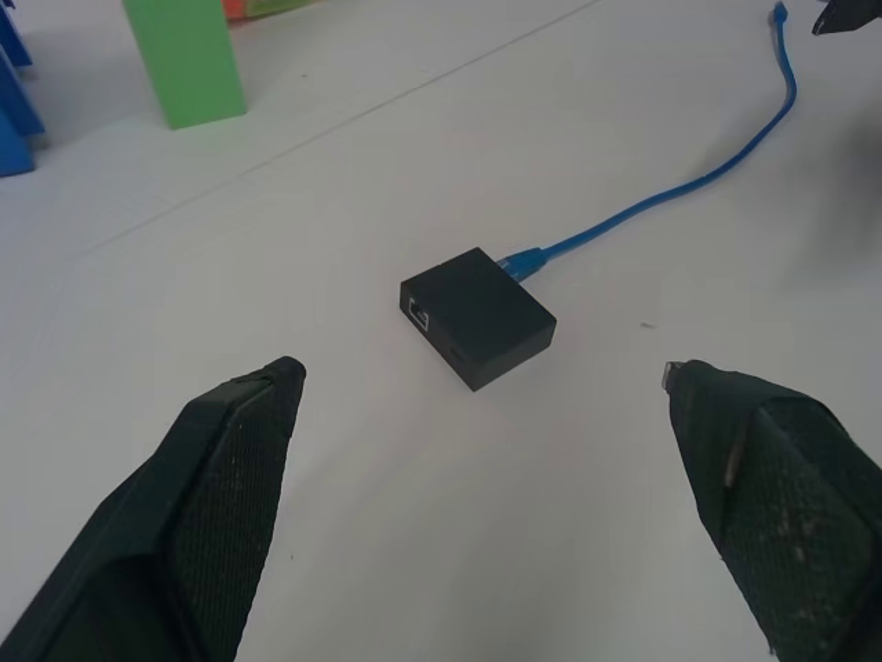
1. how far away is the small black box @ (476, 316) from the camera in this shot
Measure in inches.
I'd estimate 8.5 inches.
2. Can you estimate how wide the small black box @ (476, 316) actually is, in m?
0.053 metres, roughly.
